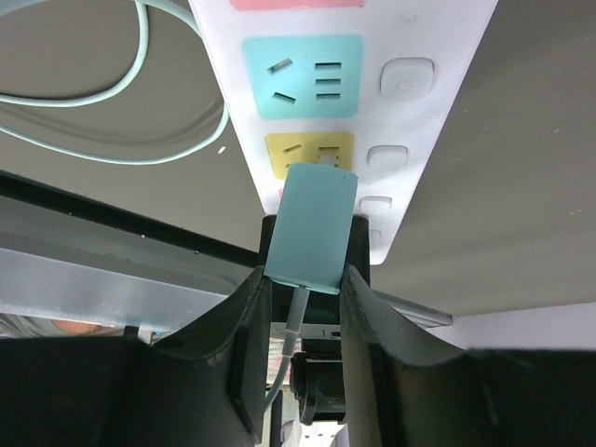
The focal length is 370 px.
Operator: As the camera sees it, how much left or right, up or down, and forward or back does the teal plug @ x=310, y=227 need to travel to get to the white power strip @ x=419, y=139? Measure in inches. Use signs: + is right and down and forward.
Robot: 1.6, -1.3, 0.4
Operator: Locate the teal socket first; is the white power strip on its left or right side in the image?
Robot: right
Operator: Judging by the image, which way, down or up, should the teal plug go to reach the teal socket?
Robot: up
